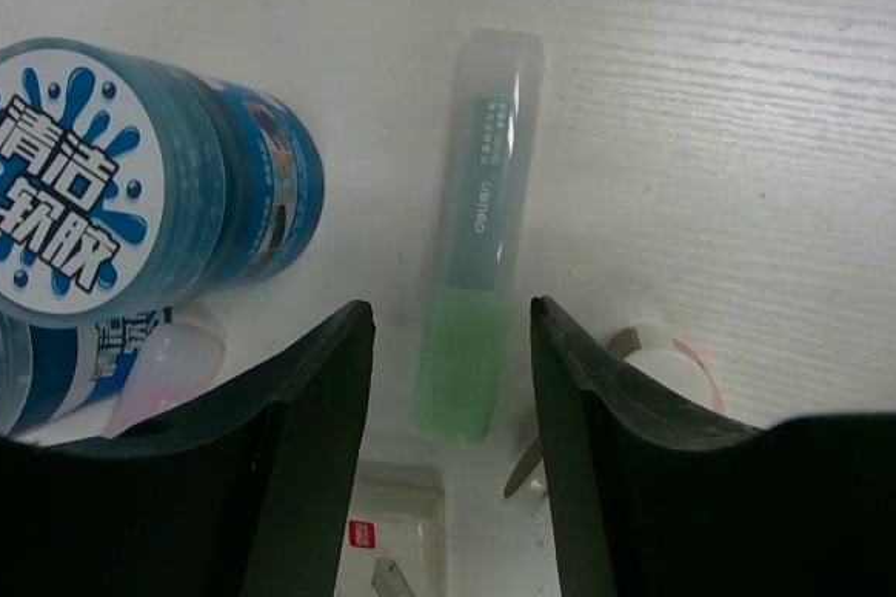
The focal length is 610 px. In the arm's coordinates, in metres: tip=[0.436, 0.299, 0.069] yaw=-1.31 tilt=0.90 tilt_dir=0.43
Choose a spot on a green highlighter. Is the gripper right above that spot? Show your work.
Green highlighter: pixel (479, 322)
Spot straight below the gripper: (471, 300)
Gap right in the picture: about 0.002 m
Gap up in the picture: about -0.006 m
Picture right, in the arm's axes = (cos(yaw), sin(yaw)) = (cos(-1.31), sin(-1.31)) = (0.258, -0.966)
Picture up, in the arm's axes = (-sin(yaw), cos(yaw)) = (0.966, 0.258)
Move = gap right * picture right + gap up * picture up = 0.002 * (0.258, -0.966) + (-0.006) * (0.966, 0.258) = (-0.005, -0.003) m
Target = tip + move = (0.436, 0.299) + (-0.005, -0.003) = (0.431, 0.296) m
Length of the move = sqrt((-0.005)^2 + (-0.003)^2) = 0.006 m
Lined up (within 0.02 m)? 0.006 < 0.02, so yes
